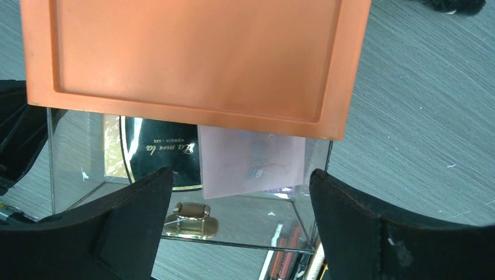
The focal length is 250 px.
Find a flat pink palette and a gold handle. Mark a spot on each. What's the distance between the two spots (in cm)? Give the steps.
Flat pink palette: at (252, 163), depth ~ 16.3 cm
Gold handle: at (190, 219), depth ~ 17.2 cm
Offset across the image ~ 5.7 cm
Depth offset = 17.2 - 16.3 = 0.9 cm
Distance = sqrt(offset across the image**2 + depth offset**2) = sqrt(5.7**2 + 0.9**2) = 5.8 cm
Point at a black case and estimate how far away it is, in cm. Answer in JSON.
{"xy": [154, 154], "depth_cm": 16.7}
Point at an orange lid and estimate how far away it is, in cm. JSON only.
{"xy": [187, 58], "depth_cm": 12.4}
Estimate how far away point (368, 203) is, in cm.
9.0
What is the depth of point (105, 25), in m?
0.120
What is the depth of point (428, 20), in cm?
32.6
